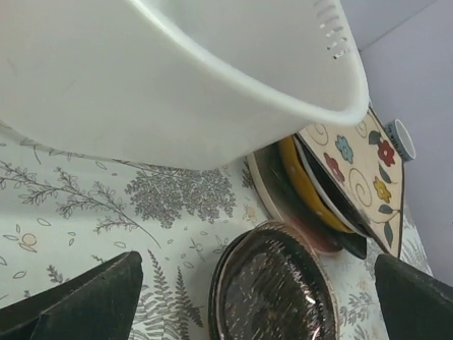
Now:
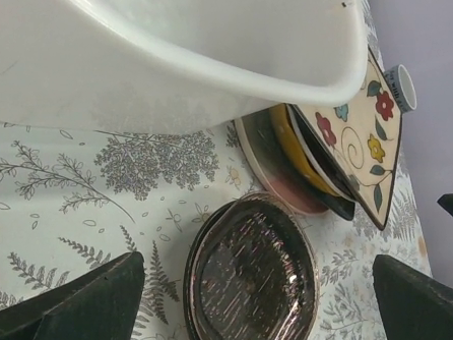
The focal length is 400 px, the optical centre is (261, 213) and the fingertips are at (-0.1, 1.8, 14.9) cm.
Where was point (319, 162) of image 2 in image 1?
[330, 196]
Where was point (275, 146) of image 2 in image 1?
[287, 187]
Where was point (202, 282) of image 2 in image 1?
[225, 306]
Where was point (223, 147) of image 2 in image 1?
[240, 187]
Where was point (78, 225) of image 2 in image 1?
[110, 246]
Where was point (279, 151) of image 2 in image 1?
[292, 191]
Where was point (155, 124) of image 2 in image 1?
[178, 160]
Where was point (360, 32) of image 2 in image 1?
[359, 73]
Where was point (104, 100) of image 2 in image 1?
[135, 130]
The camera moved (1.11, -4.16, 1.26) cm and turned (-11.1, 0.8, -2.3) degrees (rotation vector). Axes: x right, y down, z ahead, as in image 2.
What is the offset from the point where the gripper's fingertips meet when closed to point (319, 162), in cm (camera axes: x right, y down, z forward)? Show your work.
In image 1: (330, 196)
Lens distortion: small
With the camera's turn undone = (330, 196) rotated by (11.1, -0.8, 2.3) degrees = (328, 120)
Disparity in y = 120 − 162 = -42 px
Pixels from centre = 120 − 213 = -93 px
Depth = (focal length × move down − pixels from centre × move ahead) ÷ disparity = (400 × (-4.16) − (-93) × 1.26) ÷ (-42) = (-1664 − (-117.18)) ÷ (-42) = -1546.82 ÷ (-42) = 36.8 cm
Right of the camera = (x − centre x) × depth ÷ focal length = (319 − 261) × 36.8 ÷ 400 = 5.3 cm
Down from the camera = (y − centre y) × depth ÷ focal length = (162 − 213) × 36.8 ÷ 400 = -4.7 cm
Offset = (right, down, depth) − fingertips = (5.3, -4.7, 36.8) − (-0.1, 1.8, 14.9) = (5.4, -6.5, 21.9) cm
Between the fingers? no
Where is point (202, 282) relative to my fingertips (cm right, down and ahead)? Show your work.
In image 1: (225, 306)
Lens distortion: small
With the camera's turn undone = (225, 306) rotated by (11.1, -0.8, 2.3) degrees = (218, 225)
Disparity in y = 225 − 282 = -57 px
Pixels from centre = 225 − 213 = 12 px
Depth = (focal length × move down − pixels from centre × move ahead) ÷ disparity = (400 × (-4.16) − 12 × 1.26) ÷ (-57) = (-1664 − 15.12) ÷ (-57) = -1679.12 ÷ (-57) = 29.5 cm
Right of the camera = (x − centre x) × depth ÷ focal length = (202 − 261) × 29.5 ÷ 400 = -4.4 cm
Down from the camera = (y − centre y) × depth ÷ focal length = (282 − 213) × 29.5 ÷ 400 = 5.1 cm
Offset = (right, down, depth) − fingertips = (-4.4, 5.1, 29.5) − (-0.1, 1.8, 14.9) = (-4.3, 3.3, 14.6) cm
Between the fingers? no
